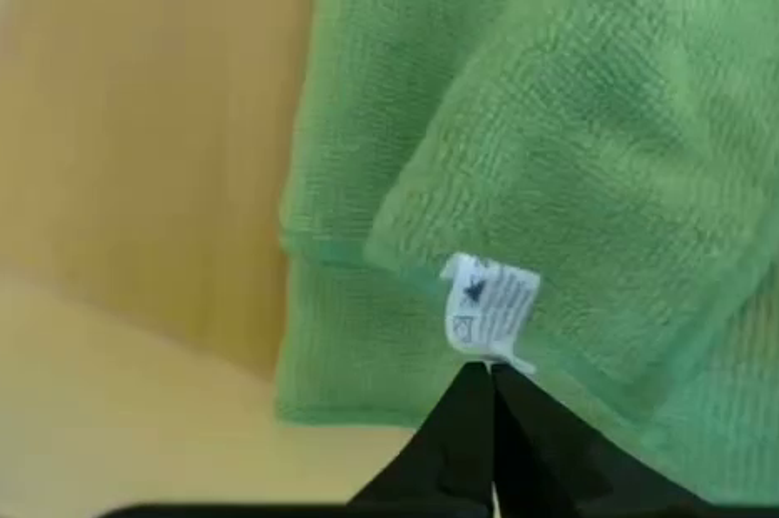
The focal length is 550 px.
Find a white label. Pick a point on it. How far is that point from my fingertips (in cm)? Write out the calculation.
Where the fingertips would meet: pixel (480, 393), depth ≈ 10.9 cm
White label: pixel (487, 313), depth ≈ 10.7 cm
Forward = object depth - fingertip depth = 10.7 - 10.9 = -0.2 cm
Right of the fingertips ≈ 0.1 cm
Down from the fingertips ≈ -1.6 cm
Straight-line distance = sqrt(forward^2 + right^2 + down^2) = sqrt((-0.2)^2 + 0.1^2 + (-1.6)^2) = 1.6 cm
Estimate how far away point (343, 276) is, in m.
0.120
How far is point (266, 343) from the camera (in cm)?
14.7
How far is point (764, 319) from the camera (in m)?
0.117
